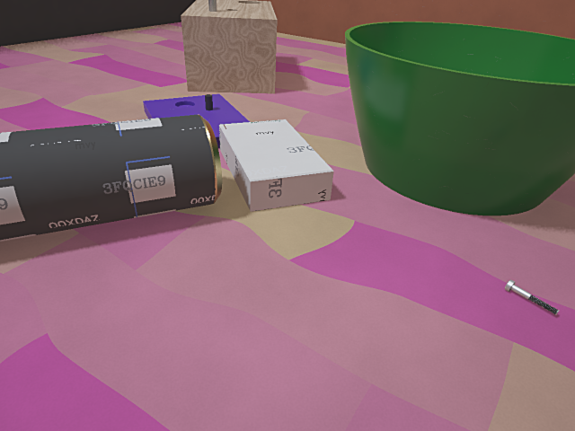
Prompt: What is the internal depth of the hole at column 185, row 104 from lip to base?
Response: 0.4 cm

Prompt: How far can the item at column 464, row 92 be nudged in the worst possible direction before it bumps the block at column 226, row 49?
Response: 12.5 cm

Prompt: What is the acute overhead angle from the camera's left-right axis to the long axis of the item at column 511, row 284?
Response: 50 deg

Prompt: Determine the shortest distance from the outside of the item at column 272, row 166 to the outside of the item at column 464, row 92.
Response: 3.5 cm

